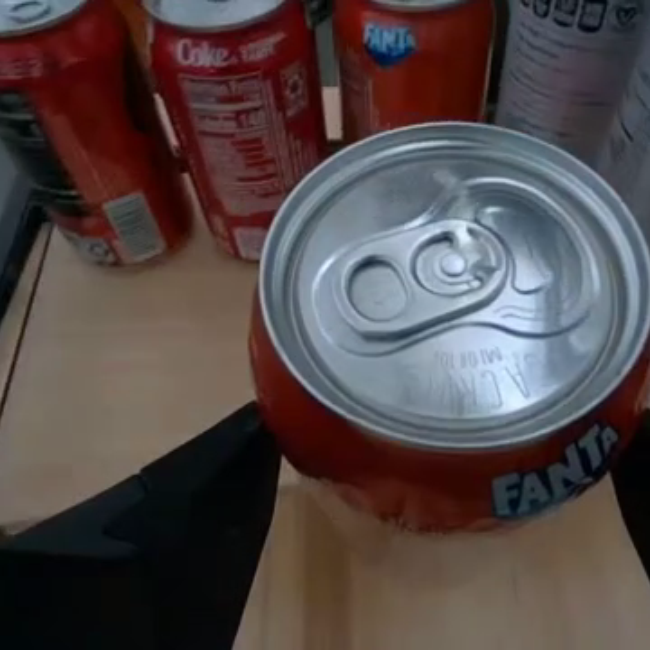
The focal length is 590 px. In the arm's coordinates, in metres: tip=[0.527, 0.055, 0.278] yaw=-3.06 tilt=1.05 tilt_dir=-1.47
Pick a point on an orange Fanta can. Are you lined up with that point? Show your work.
Orange Fanta can: at (454, 315)
Spot straight below the gripper: (447, 432)
Offset right in the image ≈ 0.000 m
Offset up in the image ≈ -0.003 m
Image right, in the arm's axes = (cos(yaw), sin(yaw)) = (cos(-3.06), sin(-3.06)) = (-0.997, -0.082)
Image up, in the arm's axes = (-sin(yaw), cos(yaw)) = (0.082, -0.997)
Move = offset right × image right + offset up × image up = 0.000 × (-0.997, -0.082) + (-0.003) × (0.082, -0.997) = (0.000, 0.003) m
Goal = tip + move = (0.527, 0.055) + (0.000, 0.003) = (0.527, 0.058) m
Length of the move = √(0.000² + 0.003²) = 0.003 m
Lined up (within 0.02 m)? 0.003 < 0.02, so yes
